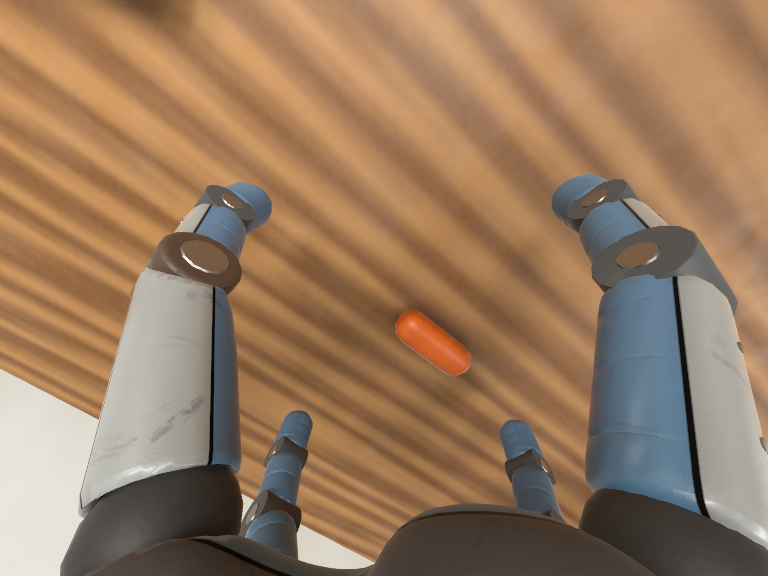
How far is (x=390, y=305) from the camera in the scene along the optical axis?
0.224m

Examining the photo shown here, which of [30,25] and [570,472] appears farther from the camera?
[570,472]

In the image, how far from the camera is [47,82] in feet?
0.570

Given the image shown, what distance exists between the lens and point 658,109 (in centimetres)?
15.9

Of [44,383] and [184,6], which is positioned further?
[44,383]

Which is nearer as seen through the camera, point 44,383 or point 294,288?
point 294,288

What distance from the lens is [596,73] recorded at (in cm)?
15.4

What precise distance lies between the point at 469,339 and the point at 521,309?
0.156 feet

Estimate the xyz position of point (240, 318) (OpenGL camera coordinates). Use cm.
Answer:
(-12.4, -2.6, -23.9)

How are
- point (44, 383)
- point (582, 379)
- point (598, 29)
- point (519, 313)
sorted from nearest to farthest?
point (598, 29) → point (519, 313) → point (582, 379) → point (44, 383)

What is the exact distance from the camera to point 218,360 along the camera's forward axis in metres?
0.062

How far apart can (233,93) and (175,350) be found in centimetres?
18.1

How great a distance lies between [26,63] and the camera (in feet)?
0.558

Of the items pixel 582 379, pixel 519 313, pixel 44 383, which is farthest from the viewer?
pixel 44 383

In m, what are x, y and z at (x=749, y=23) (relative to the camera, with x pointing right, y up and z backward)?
(0.187, 0.136, -0.142)

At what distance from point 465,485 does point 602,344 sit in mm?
334

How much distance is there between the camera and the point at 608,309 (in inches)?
2.61

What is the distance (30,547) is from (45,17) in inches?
35.48

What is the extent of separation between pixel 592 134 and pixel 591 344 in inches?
6.23

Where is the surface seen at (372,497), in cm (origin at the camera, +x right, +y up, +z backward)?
(-1.4, -25.6, -33.8)

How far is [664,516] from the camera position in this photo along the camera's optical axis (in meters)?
0.038

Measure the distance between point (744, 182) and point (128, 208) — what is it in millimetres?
415

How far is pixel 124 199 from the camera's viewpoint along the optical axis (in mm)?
202
